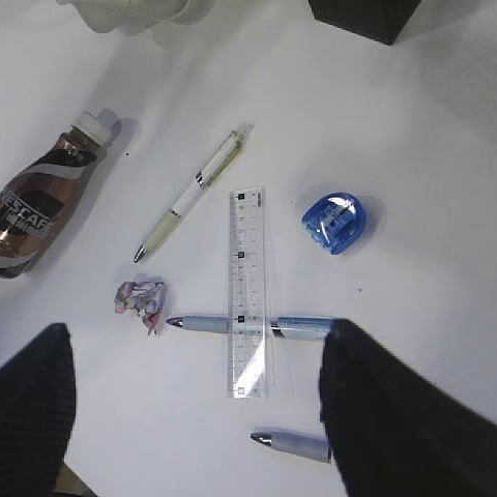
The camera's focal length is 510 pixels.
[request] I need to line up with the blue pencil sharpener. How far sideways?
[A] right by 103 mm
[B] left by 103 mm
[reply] [A]
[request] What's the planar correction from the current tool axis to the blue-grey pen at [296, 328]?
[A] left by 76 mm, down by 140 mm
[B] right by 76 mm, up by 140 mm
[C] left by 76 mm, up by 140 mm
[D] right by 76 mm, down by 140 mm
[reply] [D]
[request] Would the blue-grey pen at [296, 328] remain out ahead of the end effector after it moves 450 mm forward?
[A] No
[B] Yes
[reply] [A]
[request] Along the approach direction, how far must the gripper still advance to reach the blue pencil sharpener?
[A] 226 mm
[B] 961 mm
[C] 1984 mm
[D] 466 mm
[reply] [A]
